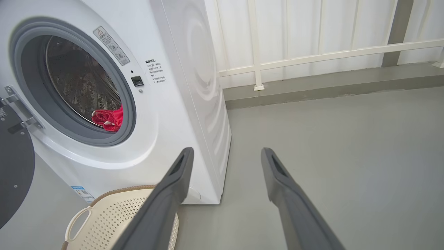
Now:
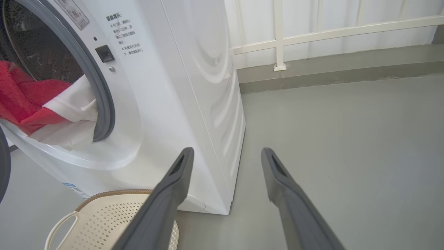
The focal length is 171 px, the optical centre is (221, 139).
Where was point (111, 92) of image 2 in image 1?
[136, 106]
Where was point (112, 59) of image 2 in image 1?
[142, 85]
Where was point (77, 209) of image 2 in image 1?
[90, 205]
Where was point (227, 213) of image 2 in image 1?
[218, 203]
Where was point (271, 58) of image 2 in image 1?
[251, 79]
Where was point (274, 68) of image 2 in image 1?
[254, 88]
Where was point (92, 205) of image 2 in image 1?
[103, 201]
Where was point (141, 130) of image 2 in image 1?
[156, 133]
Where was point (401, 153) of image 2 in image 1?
[351, 152]
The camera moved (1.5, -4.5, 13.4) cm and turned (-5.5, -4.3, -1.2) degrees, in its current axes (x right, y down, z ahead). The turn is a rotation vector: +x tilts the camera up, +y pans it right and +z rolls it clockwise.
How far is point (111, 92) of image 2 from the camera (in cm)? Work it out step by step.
In image 1: (136, 106)
Lens distortion: small
Without the rotation = (136, 106) rotated by (5.5, 4.3, 1.2) degrees = (151, 88)
Parallax in x = 151 - 111 = 40 px
Pixels from centre = 151 - 221 = -70 px
Depth = (focal length * move right - pixels from centre * move ahead) / parallax = (171 * 1.5 - (-70) * 13.4) / 40 = (256.5 - (-938)) / 40 = 1194.5 / 40 = 29.9 cm
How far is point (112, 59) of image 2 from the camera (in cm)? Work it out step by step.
In image 1: (142, 85)
Lens distortion: small
Without the rotation = (142, 85) rotated by (5.5, 4.3, 1.2) degrees = (156, 67)
Parallax in x = 156 - 112 = 44 px
Pixels from centre = 156 - 221 = -65 px
Depth = (focal length * move right - pixels from centre * move ahead) / parallax = (171 * 1.5 - (-65) * 13.4) / 44 = (256.5 - (-871)) / 44 = 1127.5 / 44 = 25.6 cm
